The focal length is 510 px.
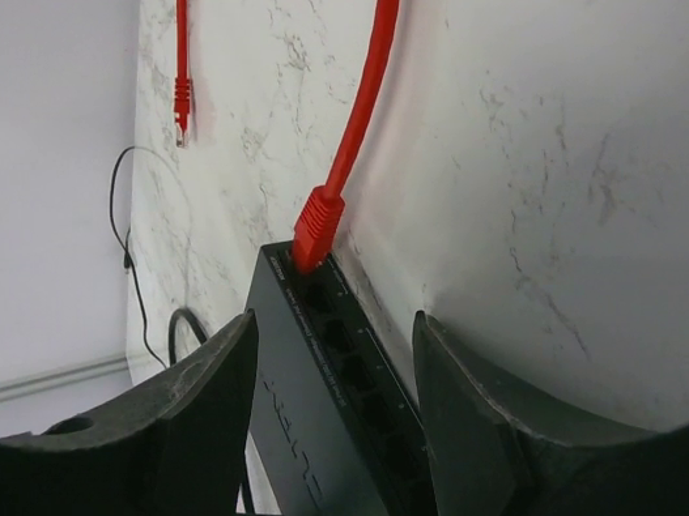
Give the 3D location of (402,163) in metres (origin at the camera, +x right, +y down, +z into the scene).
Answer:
(0.017, -0.028, 0.150)

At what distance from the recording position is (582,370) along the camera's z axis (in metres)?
0.108

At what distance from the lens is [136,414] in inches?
3.07

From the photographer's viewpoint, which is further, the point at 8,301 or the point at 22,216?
the point at 8,301

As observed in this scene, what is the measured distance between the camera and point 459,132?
128 mm

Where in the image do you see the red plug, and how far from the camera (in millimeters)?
[317, 231], 169 millimeters

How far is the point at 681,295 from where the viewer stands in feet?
0.290

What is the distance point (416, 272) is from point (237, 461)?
72mm

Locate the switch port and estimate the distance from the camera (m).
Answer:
(318, 297), 0.181 m

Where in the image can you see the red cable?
(370,82)

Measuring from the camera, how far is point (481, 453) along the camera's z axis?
0.258 ft

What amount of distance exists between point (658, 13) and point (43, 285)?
2.566ft

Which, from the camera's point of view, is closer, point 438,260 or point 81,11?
point 438,260

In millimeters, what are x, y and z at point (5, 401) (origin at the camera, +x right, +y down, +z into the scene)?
(-623, 265, 929)

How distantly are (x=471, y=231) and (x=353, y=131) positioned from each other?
0.046 m

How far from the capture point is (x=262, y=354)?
20.6cm

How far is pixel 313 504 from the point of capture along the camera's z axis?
18.6cm

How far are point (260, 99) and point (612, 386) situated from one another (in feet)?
0.604

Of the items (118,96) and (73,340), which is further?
(73,340)

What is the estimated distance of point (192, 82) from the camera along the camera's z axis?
31.4 centimetres
